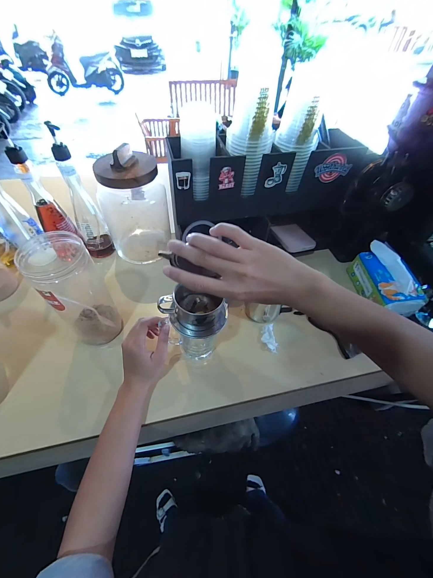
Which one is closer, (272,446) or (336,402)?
(272,446)

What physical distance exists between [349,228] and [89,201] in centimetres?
62.3

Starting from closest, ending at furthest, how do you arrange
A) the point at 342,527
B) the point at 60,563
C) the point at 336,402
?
the point at 60,563
the point at 342,527
the point at 336,402

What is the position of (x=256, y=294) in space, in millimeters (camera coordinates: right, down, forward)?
(41, 6, 247)

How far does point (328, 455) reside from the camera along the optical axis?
47.00 inches

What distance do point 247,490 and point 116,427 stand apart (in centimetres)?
106.9

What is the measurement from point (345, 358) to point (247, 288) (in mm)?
341

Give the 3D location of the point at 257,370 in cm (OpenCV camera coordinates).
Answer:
(7.8, 15.7, 44.8)

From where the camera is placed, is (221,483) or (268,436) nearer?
(221,483)

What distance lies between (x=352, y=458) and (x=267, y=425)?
18.05 inches

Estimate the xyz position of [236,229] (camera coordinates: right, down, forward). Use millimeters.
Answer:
(19, -59, 241)

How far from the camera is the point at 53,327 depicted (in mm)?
475

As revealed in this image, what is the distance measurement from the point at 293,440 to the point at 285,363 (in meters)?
1.022

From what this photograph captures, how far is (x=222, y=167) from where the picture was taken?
468mm

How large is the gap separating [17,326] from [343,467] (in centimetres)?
150.1

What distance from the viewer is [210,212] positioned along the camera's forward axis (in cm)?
53.3

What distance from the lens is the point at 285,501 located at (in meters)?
1.067

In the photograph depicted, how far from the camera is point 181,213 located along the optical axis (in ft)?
1.705

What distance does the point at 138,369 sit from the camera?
36.7cm

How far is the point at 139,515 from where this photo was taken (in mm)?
984

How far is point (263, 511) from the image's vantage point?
1026 millimetres

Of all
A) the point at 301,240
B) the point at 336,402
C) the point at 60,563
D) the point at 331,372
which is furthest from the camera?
the point at 336,402

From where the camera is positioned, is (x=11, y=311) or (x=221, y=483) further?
(x=221, y=483)
